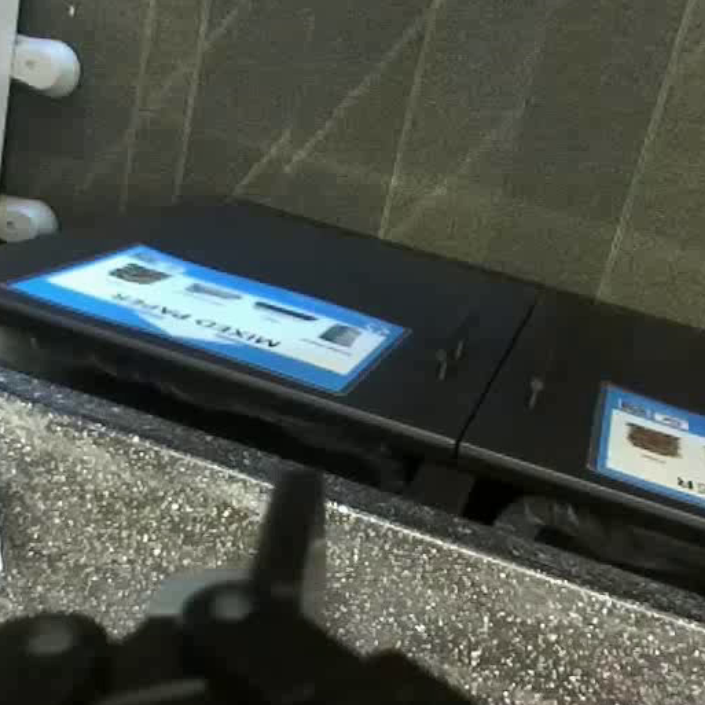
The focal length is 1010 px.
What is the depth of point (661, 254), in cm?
131.4
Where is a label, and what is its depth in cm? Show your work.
Location: (276, 330)
Opposite edges: (72, 266), (376, 362)
Apparent size = sqrt((376 - 72)^2 + (362 - 266)^2) = 319 px
True size ≈ 28.4 cm
Depth = focal length * true size / apparent size = 1010 * 28.4 / 319 = 89.9 cm
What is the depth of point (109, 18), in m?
1.397
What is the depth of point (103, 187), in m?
1.468
